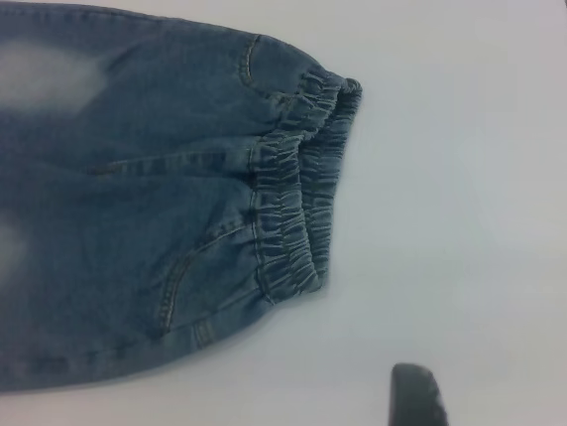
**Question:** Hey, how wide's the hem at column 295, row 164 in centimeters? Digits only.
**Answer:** 6.9

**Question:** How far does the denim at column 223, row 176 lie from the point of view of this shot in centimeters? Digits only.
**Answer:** 51.4

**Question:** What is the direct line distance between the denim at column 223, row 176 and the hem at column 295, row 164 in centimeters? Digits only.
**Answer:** 6.3

